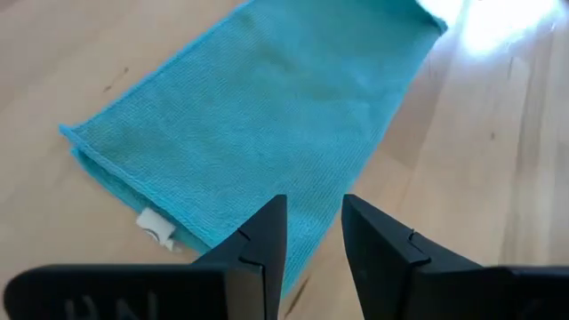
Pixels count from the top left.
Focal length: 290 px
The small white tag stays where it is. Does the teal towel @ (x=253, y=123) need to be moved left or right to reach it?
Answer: Left
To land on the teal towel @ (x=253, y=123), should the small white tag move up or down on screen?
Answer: Up
